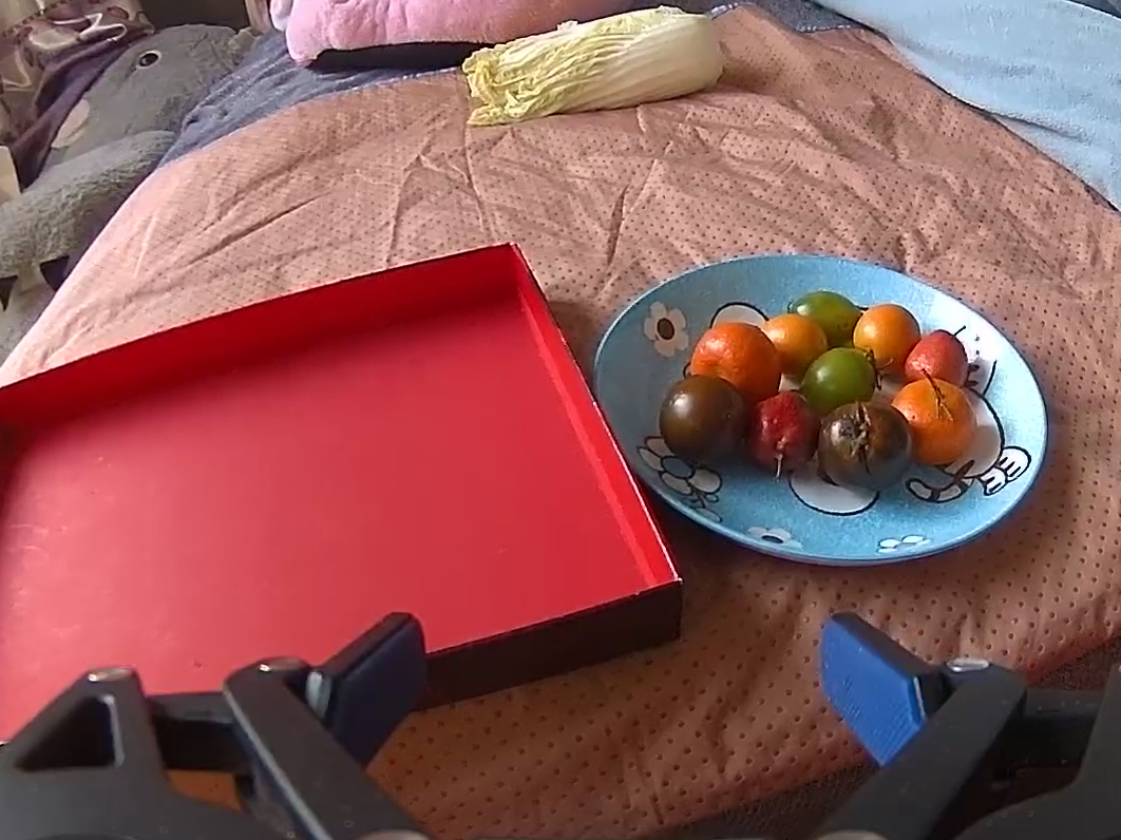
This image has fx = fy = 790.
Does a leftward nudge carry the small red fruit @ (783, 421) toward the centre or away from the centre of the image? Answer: toward the centre
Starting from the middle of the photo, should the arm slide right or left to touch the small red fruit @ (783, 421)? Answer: right
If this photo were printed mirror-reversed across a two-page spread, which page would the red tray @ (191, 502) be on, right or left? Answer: right
